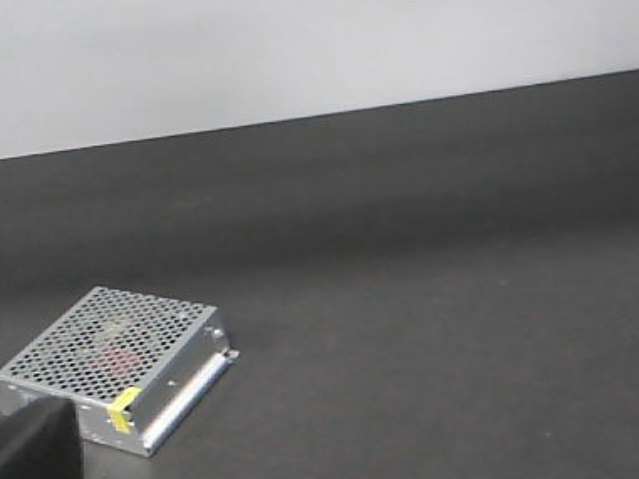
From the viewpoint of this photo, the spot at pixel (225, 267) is 26 inches away.
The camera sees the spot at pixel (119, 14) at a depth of 34 inches.
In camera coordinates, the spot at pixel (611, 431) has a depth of 18 inches.
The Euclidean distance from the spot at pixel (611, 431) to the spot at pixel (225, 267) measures 13 inches.
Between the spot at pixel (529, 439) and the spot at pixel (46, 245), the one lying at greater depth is the spot at pixel (46, 245).
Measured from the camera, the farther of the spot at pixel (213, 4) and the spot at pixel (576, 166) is the spot at pixel (213, 4).
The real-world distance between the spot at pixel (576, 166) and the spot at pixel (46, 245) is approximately 18 inches.
